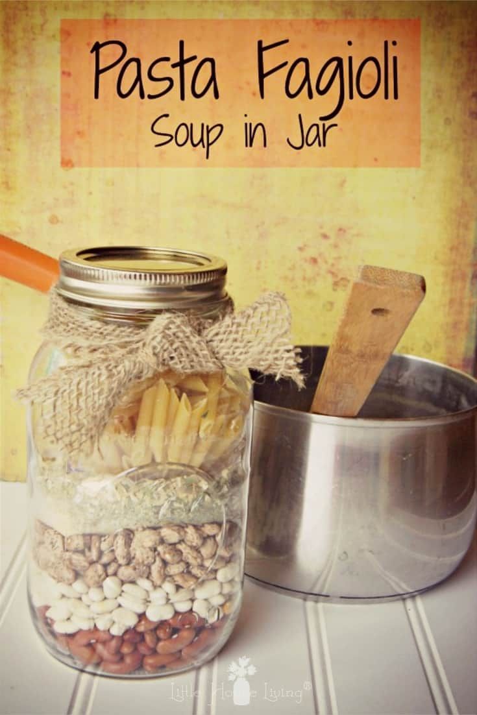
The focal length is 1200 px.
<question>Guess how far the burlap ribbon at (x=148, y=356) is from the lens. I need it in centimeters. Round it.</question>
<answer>49 cm</answer>
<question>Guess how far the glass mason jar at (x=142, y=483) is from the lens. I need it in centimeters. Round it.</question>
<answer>52 cm</answer>
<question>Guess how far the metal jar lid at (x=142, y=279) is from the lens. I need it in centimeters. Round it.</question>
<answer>49 cm</answer>
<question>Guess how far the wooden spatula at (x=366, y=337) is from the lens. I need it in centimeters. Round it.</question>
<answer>56 cm</answer>
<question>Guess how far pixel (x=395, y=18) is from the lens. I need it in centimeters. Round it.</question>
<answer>66 cm</answer>
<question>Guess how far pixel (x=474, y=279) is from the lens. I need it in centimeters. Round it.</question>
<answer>69 cm</answer>
